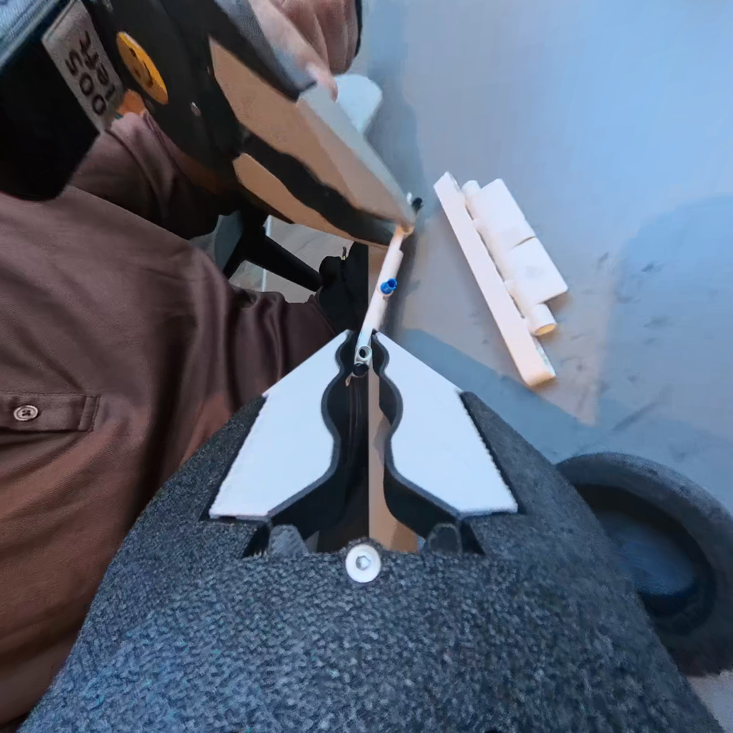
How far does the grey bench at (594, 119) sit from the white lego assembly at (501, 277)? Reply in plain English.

The straight-line distance between the white lego assembly at (501, 277) and the grey bench at (594, 119) is 5.8 cm.

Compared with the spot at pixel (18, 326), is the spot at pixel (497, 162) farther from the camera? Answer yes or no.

no

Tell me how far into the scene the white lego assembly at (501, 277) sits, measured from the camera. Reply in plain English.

From the lens, the white lego assembly at (501, 277) is about 11.8 cm away.

